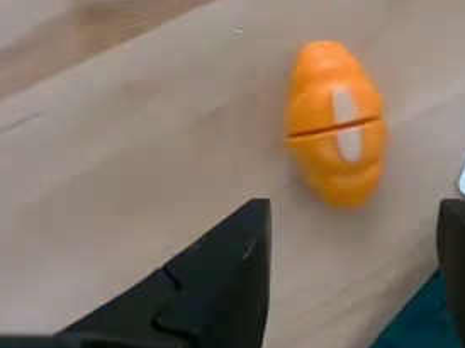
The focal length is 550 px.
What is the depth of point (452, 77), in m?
0.262
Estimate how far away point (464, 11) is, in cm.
26.3
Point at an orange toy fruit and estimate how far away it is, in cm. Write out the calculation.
Pixel: (335, 101)
Opposite edges: (336, 43), (336, 206)
Size in pixels = 206 − 43 = 163 px
True size ≈ 7.0 cm
Depth = focal length × true size ÷ size in pixels = 550 × 7.0 ÷ 163 = 23.6 cm
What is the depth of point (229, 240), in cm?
8.5
